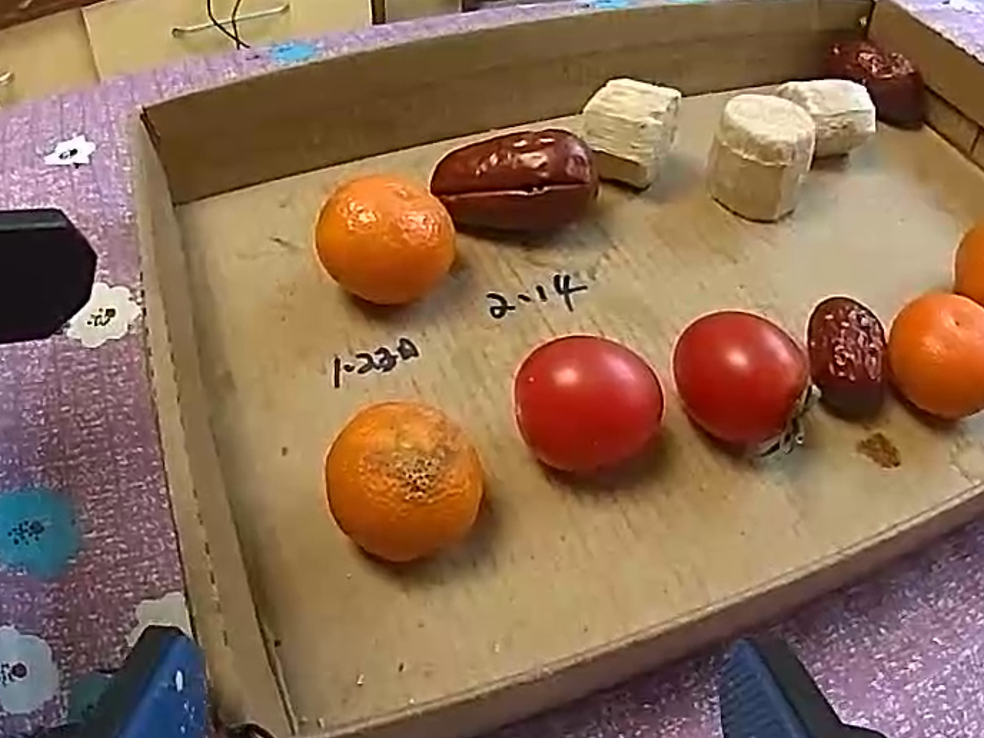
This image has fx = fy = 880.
Vertical direction of the orange fruit at (x=399, y=466) from the tray at (x=343, y=661) in the frame: up
Horizontal centring requires the tray at (x=343, y=661) to move toward the right.
